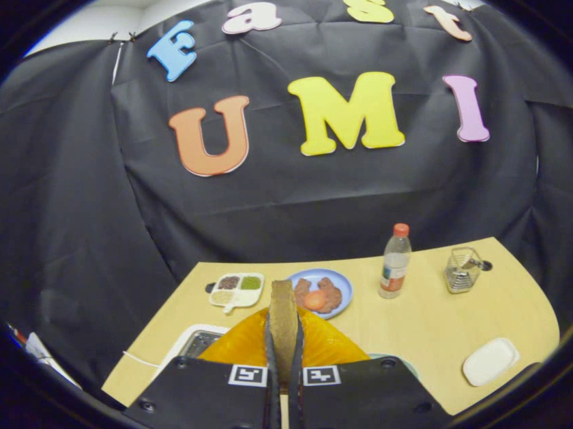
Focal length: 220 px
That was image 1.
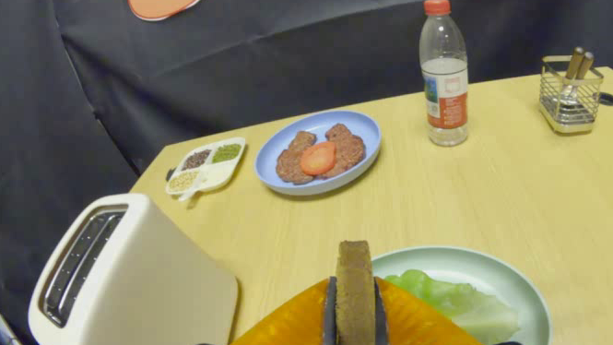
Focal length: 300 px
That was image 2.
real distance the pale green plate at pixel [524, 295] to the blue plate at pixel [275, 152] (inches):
16.6
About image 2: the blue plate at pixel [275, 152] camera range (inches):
19.5
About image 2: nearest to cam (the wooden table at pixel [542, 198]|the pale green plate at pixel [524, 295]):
pale green plate
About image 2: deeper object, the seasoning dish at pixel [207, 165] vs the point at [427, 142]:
seasoning dish at pixel [207, 165]
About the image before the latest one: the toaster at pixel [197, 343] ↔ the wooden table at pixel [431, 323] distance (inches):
19.2
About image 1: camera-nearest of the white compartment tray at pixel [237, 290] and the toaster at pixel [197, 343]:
toaster
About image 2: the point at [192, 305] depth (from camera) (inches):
8.3
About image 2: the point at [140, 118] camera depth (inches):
30.6
